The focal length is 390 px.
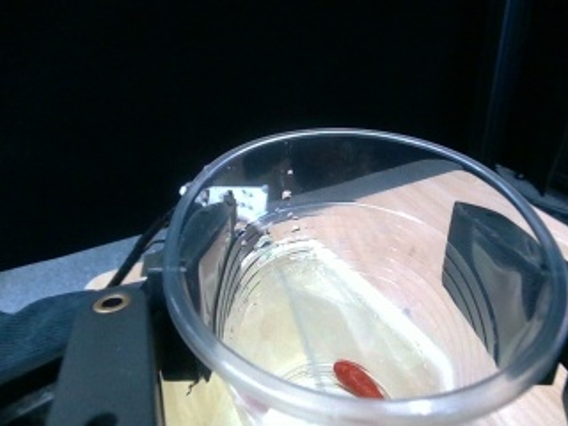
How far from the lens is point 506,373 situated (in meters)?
0.060

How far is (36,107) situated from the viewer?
0.993m

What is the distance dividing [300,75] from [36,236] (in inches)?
36.14

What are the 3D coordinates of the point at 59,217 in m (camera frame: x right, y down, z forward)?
(-0.656, 0.013, 1.165)

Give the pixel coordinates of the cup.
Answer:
(373, 293)

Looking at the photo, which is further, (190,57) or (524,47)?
(524,47)

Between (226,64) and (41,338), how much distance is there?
0.884 metres

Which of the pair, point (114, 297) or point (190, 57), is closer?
point (114, 297)

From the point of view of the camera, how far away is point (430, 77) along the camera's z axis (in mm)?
1281

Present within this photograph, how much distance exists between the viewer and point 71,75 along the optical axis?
97.7 cm

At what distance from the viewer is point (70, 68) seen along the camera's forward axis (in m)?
0.969

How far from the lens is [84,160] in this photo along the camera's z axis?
1096 millimetres

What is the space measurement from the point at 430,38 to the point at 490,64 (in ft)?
0.733

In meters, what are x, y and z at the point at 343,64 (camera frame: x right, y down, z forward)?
(0.183, -0.451, 1.163)

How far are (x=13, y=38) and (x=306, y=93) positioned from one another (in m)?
0.737

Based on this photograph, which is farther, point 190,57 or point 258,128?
point 258,128

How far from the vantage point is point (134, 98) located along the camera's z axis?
1.046m

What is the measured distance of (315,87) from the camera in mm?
1176
